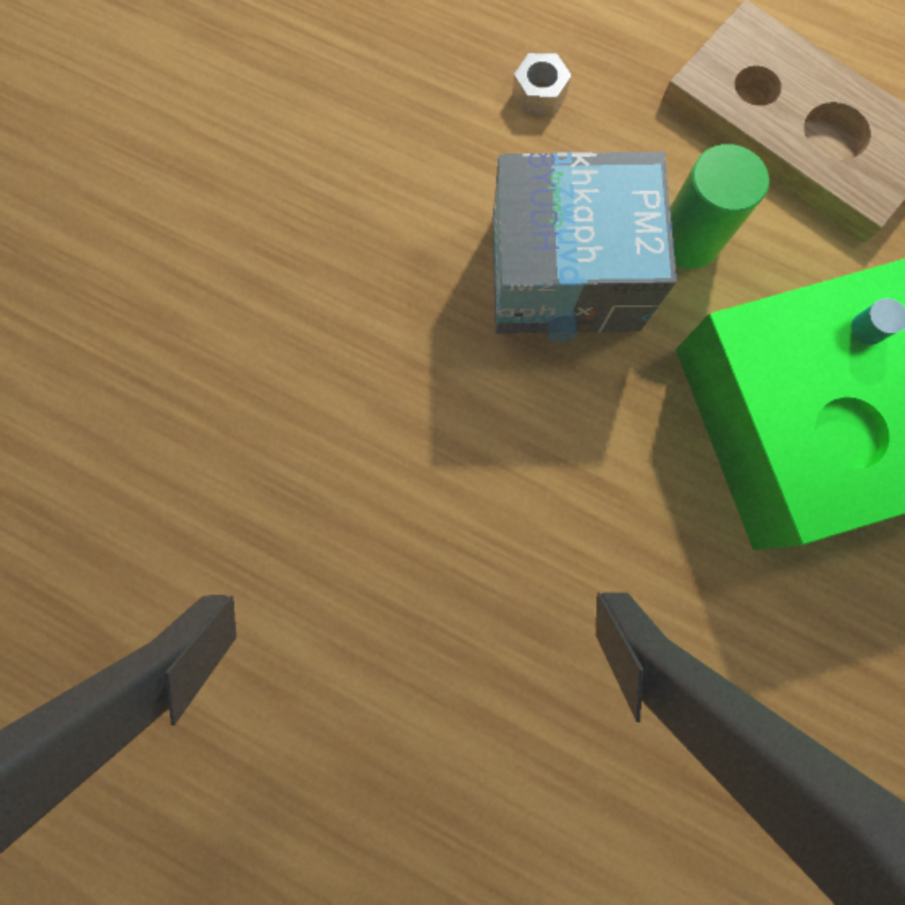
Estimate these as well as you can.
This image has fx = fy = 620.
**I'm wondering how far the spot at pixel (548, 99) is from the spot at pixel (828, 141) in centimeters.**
15.0

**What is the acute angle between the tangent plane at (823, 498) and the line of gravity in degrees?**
90

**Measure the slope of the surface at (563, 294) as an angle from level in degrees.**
90

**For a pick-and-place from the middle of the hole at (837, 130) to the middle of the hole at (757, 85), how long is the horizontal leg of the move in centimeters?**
4.6

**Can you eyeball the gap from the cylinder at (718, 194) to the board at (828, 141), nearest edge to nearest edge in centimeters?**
4.1

